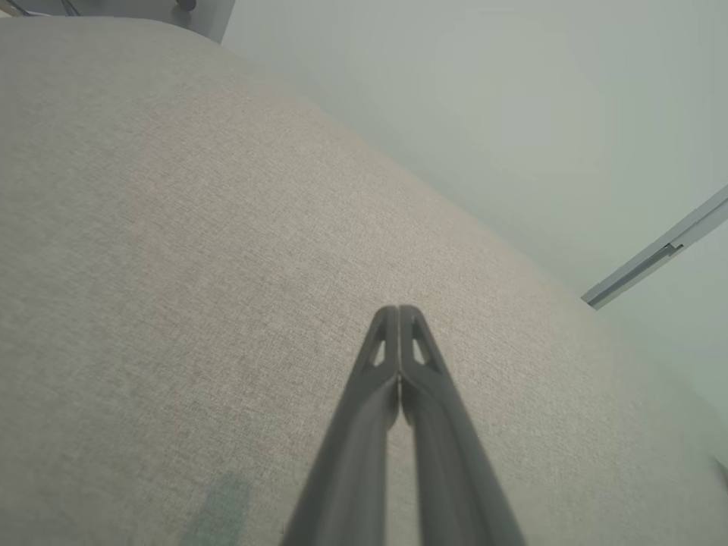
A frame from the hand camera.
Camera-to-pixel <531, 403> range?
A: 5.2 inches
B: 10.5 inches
B: 10.5 inches
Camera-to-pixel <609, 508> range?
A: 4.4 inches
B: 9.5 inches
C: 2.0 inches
B: 9.5 inches
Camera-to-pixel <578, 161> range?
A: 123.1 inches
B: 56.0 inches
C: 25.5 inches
C: 25.5 inches
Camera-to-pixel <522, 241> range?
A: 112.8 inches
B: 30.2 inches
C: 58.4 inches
B: 30.2 inches
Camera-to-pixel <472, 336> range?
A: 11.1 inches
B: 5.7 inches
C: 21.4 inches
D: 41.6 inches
A: 11.1 inches
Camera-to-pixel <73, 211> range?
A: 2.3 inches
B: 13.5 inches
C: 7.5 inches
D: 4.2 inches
C: 7.5 inches
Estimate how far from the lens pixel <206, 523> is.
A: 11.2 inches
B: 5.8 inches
B: 5.8 inches
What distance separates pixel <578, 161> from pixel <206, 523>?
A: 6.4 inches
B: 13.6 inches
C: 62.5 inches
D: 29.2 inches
D: 29.2 inches
